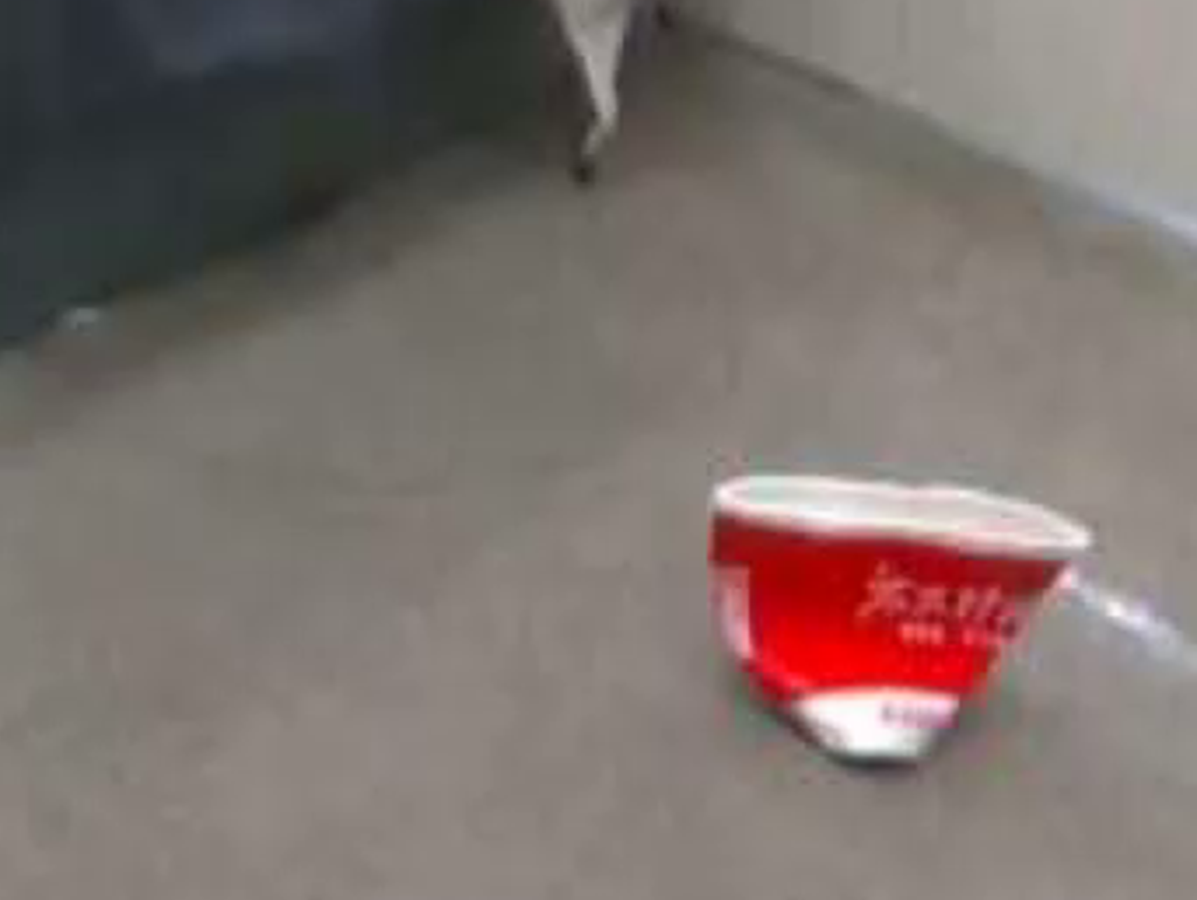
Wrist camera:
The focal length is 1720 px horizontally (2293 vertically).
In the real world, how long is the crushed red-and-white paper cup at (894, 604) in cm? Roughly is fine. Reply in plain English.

The actual length of the crushed red-and-white paper cup at (894, 604) is close to 13 cm.

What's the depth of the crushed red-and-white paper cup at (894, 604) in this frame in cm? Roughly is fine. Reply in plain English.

The camera sees the crushed red-and-white paper cup at (894, 604) at a depth of 72 cm.

